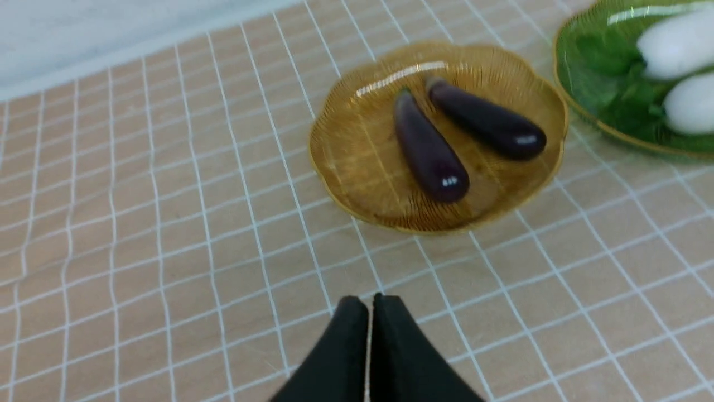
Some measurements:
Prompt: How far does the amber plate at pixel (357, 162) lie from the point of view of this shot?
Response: about 52.6 cm

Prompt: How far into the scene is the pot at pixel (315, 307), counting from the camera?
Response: not in frame

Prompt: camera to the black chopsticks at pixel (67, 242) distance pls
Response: not in this picture

